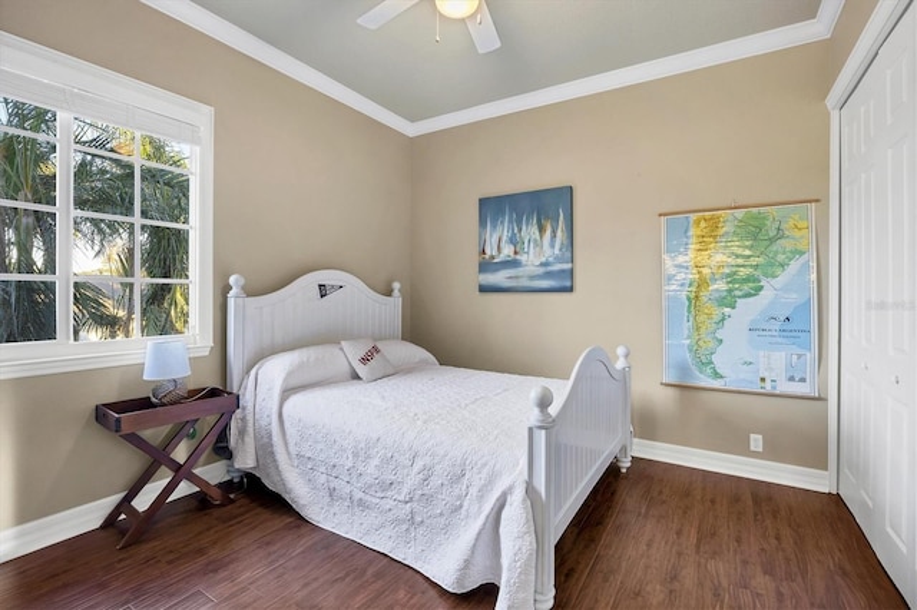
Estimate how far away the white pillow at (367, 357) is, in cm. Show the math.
Endpoints: (352, 339), (378, 380)
Real size ≈ 33.6 cm
Apparent size = √((378 − 352)² + (380 − 339)²) = 49 px
Focal length ≈ 440 px
Depth = focal length × real size / apparent size = 440 × 33.6 / 49 = 301.7 cm
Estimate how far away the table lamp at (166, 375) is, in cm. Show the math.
Endpoints: (166, 338), (166, 404)
Real size ≈ 34.1 cm
Apparent size = 404 − 338 = 66 px
Depth = focal length × real size / apparent size = 440 × 34.1 / 66 = 227.3 cm
